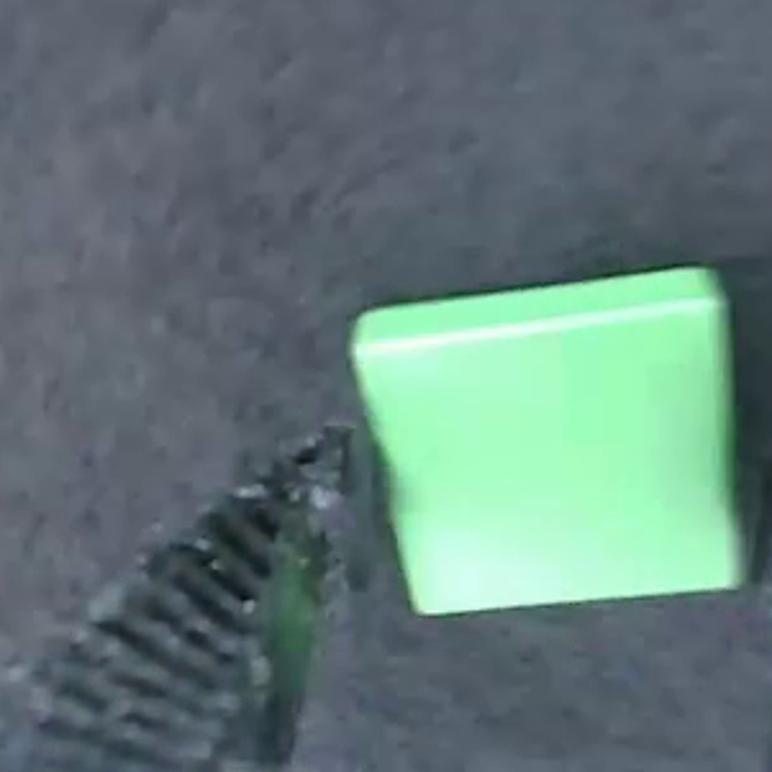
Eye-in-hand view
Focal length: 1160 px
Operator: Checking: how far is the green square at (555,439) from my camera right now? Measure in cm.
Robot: 11.8
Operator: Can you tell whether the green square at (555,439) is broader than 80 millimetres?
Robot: No.
